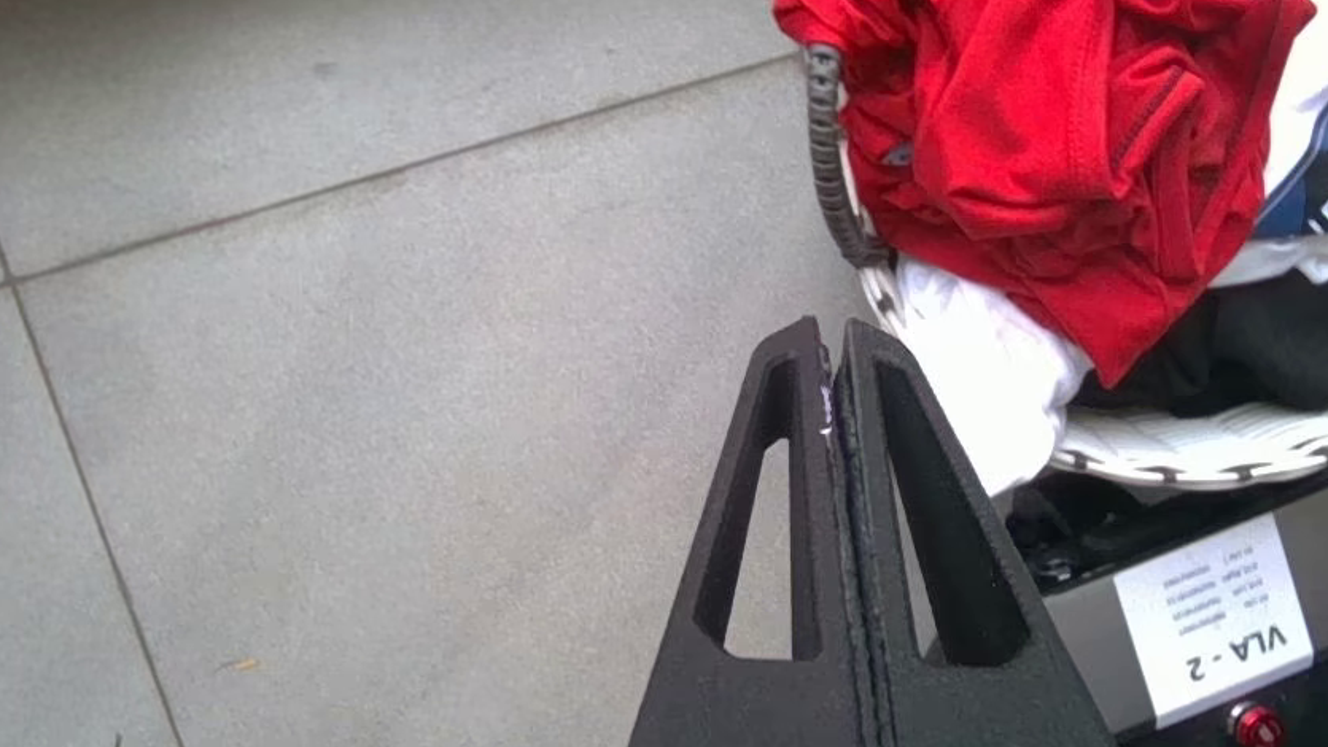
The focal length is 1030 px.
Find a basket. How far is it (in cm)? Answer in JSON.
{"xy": [1255, 444], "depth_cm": 51.9}
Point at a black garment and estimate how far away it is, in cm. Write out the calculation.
Pixel: (1284, 340)
Opposite edges: (1286, 275), (1325, 409)
Apparent span = √((1325 − 1286)² + (409 − 275)²) = 140 px
Actual span ≈ 7.3 cm
Depth = focal length × actual span ÷ apparent span = 1030 × 7.3 ÷ 140 = 53.7 cm
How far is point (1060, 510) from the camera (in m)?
0.644
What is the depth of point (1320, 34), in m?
0.476
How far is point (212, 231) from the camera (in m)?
0.750
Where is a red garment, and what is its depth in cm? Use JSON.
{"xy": [1064, 30], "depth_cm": 39.4}
